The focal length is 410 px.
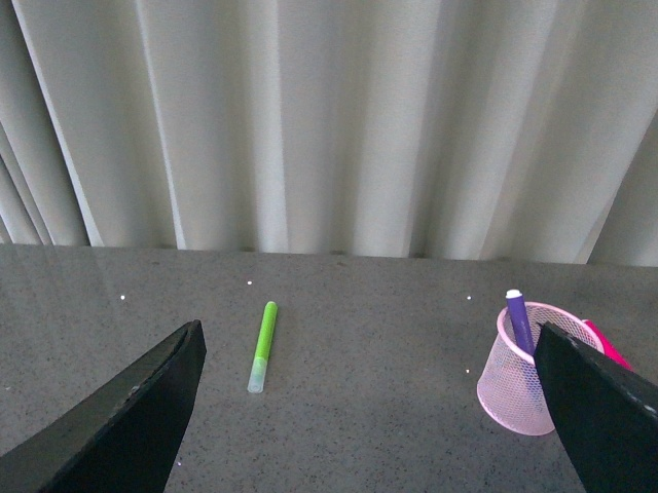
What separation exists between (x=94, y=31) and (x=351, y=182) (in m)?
0.378

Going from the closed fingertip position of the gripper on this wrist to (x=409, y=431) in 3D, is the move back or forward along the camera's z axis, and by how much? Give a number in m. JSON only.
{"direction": "forward", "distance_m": 0.289}

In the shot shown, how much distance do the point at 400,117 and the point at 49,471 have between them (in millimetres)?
531

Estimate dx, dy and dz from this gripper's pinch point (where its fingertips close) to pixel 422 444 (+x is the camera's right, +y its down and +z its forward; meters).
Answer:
(0.078, 0.158, 0.280)

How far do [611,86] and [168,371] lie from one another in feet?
2.113

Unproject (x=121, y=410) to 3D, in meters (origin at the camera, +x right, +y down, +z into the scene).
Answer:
(-0.035, 0.026, 0.068)

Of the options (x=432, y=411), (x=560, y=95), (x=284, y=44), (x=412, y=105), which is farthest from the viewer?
(x=560, y=95)

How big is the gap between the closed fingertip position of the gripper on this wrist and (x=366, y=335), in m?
0.409

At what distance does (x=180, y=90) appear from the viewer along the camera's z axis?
510 millimetres

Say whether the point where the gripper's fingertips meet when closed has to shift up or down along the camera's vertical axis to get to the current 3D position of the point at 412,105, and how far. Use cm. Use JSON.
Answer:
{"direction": "up", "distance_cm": 20.8}

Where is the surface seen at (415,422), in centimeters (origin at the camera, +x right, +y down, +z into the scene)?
(8.5, 16.7, 40.0)

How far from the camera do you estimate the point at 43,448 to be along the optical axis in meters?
0.061

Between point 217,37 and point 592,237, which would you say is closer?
point 217,37

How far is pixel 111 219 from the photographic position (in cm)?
62.2

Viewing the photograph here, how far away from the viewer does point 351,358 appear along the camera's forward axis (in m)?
0.467

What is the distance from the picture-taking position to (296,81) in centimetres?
49.7

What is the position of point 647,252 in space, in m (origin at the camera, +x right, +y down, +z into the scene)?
(0.523, -0.001, 0.667)

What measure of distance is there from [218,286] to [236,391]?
0.615 ft

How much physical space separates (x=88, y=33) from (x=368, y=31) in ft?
1.103

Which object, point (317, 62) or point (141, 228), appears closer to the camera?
point (317, 62)

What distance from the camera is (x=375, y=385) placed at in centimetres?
43.6

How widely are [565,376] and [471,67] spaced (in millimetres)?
540

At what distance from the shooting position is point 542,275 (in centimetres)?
63.1

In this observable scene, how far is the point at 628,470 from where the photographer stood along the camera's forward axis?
0.241 feet

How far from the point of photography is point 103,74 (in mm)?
520

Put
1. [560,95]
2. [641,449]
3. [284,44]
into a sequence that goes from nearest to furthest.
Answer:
[641,449]
[284,44]
[560,95]
